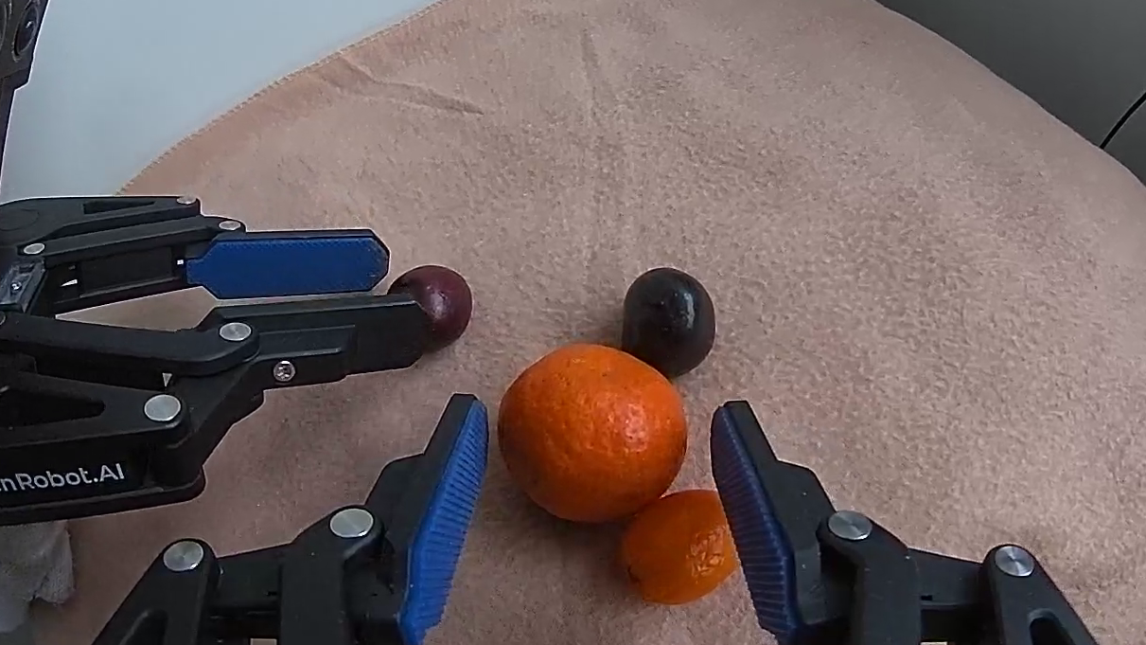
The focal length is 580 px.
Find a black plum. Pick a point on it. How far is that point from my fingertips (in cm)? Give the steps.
Where the fingertips would meet: pixel (597, 425), depth ≈ 12.9 cm
Black plum: pixel (671, 321), depth ≈ 13.7 cm
Ahead = object depth − fingertip depth = 13.7 − 12.9 = 0.8 cm
Right of the fingertips ≈ 1.8 cm
Down from the fingertips ≈ -2.3 cm
Straight-line distance = √(ahead² + right² + down²) = √(0.8² + 1.8² + (-2.3)²) = 3.0 cm
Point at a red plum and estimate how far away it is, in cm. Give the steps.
Position in the image: (439, 304)
Edges: (414, 268), (461, 335)
Apparent size = √((461 − 414)² + (335 − 268)²) = 82 px
True size ≈ 2.2 cm
Depth = focal length × true size / apparent size = 580 × 2.2 / 82 = 15.6 cm
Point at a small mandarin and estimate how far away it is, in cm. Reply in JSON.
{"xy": [680, 548], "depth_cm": 10.6}
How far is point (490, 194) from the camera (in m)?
0.192
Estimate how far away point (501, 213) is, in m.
0.186
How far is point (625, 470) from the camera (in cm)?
10.9
